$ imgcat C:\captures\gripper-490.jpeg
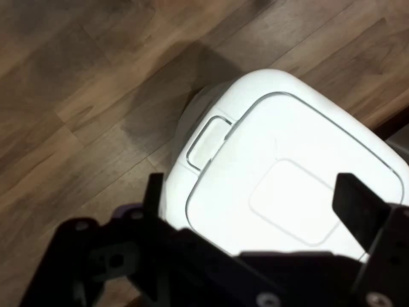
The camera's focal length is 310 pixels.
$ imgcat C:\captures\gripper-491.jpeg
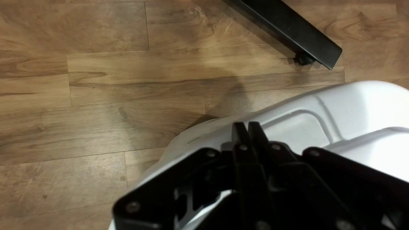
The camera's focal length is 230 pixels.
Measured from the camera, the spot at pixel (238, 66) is 81 cm away.
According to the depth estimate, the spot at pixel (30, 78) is 71 cm from the camera.
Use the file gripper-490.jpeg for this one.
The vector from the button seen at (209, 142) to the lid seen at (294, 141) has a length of 13 cm.
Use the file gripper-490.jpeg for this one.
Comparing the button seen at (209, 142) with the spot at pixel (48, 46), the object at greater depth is the spot at pixel (48, 46).
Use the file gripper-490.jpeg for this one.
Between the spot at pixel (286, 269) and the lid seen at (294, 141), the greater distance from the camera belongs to the lid seen at (294, 141).
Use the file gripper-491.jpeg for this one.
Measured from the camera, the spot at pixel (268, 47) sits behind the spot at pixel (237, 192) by 74 cm.
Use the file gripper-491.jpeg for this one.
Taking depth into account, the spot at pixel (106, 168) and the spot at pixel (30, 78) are 35 cm apart.
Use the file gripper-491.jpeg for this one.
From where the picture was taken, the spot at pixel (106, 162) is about 74 cm away.
